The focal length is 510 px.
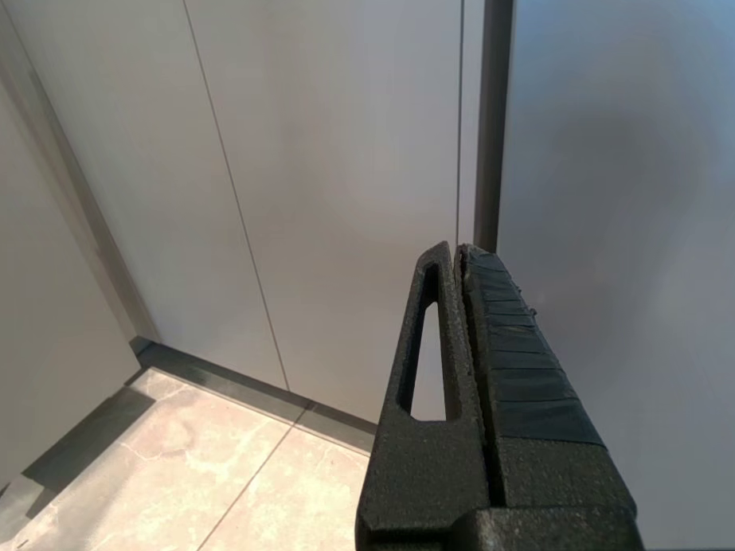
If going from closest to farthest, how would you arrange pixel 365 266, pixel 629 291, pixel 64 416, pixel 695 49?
pixel 695 49, pixel 629 291, pixel 365 266, pixel 64 416

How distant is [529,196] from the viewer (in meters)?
0.40

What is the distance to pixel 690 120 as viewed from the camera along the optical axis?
312 mm

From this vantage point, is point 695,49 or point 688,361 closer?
point 695,49

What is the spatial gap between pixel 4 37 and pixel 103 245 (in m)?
0.34

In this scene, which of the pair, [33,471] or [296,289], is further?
[33,471]

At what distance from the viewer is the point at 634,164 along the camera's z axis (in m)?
0.35

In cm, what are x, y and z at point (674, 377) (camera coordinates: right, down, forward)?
(27.0, 9.0, 42.3)

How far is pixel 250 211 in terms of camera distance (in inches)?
27.95

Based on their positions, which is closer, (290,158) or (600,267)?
(600,267)

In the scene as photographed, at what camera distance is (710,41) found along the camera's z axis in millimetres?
284

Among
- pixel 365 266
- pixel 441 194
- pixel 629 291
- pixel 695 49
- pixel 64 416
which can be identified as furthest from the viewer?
pixel 64 416

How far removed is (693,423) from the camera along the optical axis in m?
0.44

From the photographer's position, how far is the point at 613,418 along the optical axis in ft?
1.59

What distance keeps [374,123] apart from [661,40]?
0.940 feet

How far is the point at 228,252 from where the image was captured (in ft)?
2.60

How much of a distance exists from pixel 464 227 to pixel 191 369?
2.602 feet

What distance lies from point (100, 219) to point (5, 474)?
43.1 cm

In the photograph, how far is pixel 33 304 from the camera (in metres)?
0.83

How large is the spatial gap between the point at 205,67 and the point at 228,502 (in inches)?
27.35

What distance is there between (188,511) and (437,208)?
0.70 metres

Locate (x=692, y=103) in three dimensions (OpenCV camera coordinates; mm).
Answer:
(207, -110, 307)

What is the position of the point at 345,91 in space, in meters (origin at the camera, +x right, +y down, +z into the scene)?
(-0.020, -0.187, 0.526)
